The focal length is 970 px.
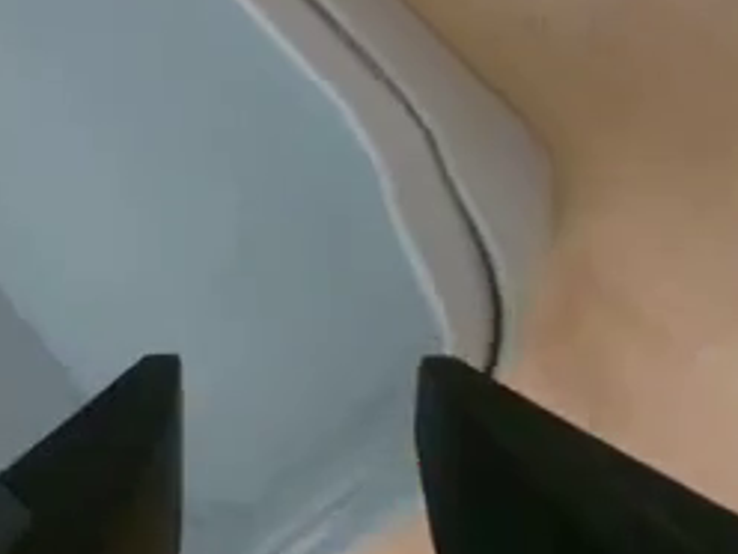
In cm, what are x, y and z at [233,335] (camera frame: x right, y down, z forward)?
(-3.6, 1.5, 24.8)

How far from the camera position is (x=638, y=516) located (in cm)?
7.3

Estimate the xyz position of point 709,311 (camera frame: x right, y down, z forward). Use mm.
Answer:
(68, 7, 211)

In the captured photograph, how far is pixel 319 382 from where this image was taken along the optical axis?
0.796 feet

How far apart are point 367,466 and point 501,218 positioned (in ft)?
0.27

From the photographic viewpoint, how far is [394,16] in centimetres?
19.4

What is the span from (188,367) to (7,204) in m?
0.07

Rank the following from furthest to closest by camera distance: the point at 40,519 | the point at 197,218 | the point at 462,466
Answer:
the point at 197,218 > the point at 462,466 > the point at 40,519

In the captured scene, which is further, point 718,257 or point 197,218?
point 197,218

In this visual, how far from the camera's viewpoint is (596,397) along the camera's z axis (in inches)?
8.82

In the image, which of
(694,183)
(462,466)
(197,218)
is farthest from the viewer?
(197,218)

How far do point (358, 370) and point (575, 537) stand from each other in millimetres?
165

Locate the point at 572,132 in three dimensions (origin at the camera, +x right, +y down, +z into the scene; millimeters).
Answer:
(42, -30, 210)

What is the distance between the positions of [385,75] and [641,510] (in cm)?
10.1

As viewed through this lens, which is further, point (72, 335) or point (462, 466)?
point (72, 335)

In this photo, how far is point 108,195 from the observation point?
25.3 centimetres

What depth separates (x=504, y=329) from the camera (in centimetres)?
16.2

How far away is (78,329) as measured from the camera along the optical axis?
25.8 cm

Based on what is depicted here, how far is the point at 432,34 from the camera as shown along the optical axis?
21.1 cm

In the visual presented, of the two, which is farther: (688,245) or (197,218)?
(197,218)

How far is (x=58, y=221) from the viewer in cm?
26.0

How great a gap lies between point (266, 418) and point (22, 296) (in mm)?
76
